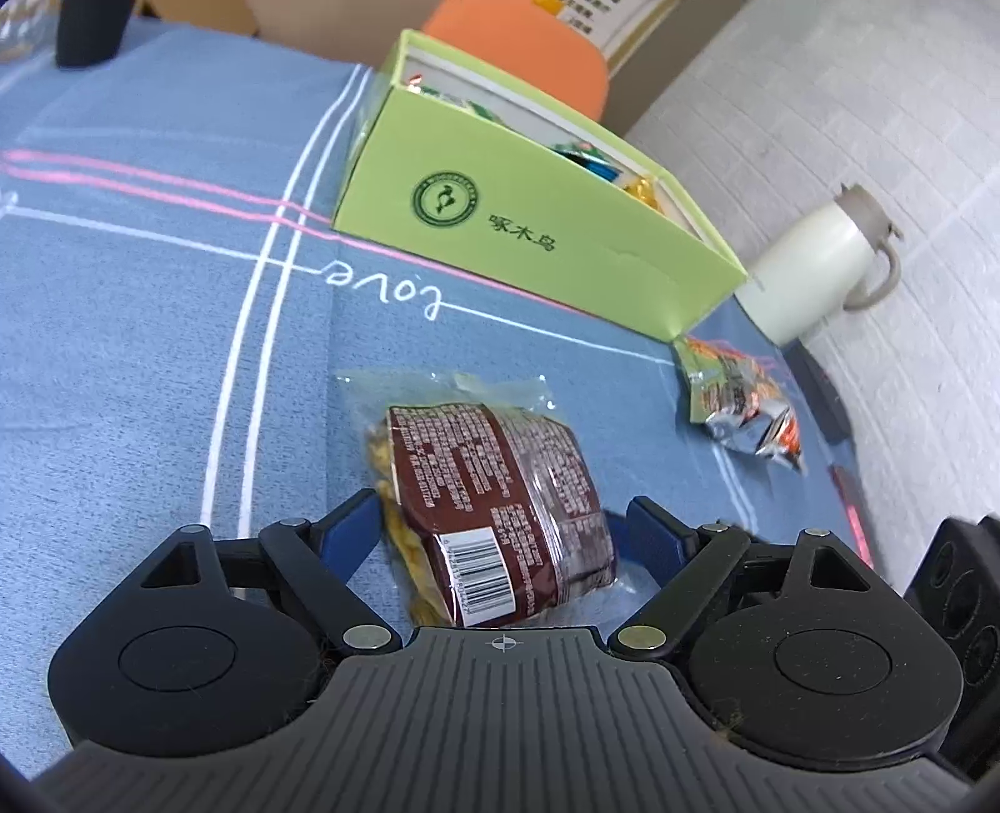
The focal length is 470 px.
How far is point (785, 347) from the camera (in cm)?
60.5
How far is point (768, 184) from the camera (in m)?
0.720
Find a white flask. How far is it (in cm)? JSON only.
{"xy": [819, 263], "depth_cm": 51.0}
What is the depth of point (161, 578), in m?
0.069
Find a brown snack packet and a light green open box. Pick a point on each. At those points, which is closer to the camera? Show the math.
Brown snack packet: pixel (500, 501), depth ≈ 14.4 cm
Light green open box: pixel (532, 232), depth ≈ 26.1 cm
Compare the depths: 14.4 < 26.1
Closer to the camera: brown snack packet
